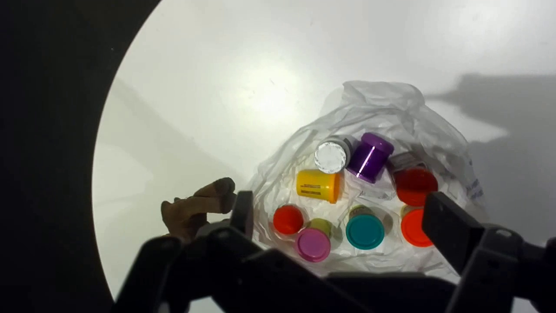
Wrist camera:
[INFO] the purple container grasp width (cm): 4.3
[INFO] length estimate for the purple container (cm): 6.1
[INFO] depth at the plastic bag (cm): 44.4
